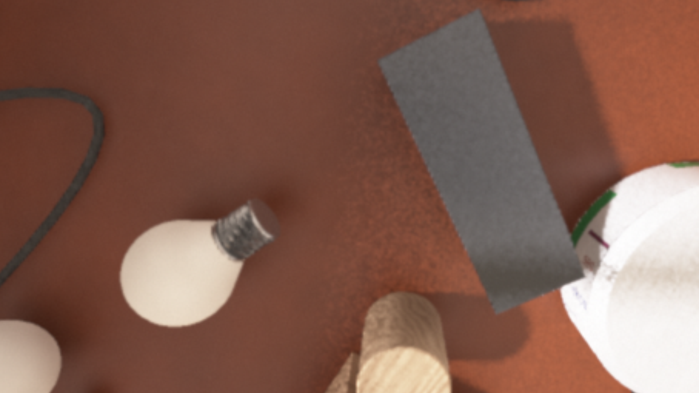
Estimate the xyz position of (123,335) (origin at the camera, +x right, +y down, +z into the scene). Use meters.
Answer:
(-0.097, 0.060, 0.200)

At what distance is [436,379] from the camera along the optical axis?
14.5 cm

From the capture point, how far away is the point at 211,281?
15.3 centimetres

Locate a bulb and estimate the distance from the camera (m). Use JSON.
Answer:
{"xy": [193, 264], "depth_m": 0.150}

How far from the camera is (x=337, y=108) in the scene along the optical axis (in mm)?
163

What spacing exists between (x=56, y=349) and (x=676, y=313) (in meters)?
0.237

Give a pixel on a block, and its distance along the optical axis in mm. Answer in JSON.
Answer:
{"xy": [484, 161], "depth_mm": 124}

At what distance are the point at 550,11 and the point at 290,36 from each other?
91mm

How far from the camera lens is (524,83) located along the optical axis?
0.153 m

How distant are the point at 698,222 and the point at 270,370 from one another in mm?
175

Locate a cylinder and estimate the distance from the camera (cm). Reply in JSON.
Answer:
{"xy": [404, 361], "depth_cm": 14.4}

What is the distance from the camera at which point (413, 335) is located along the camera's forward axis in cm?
15.0

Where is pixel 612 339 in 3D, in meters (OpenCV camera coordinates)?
(0.089, 0.048, 0.139)

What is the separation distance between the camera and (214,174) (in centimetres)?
17.5

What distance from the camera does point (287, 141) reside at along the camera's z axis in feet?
0.552

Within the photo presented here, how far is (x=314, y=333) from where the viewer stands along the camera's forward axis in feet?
0.624
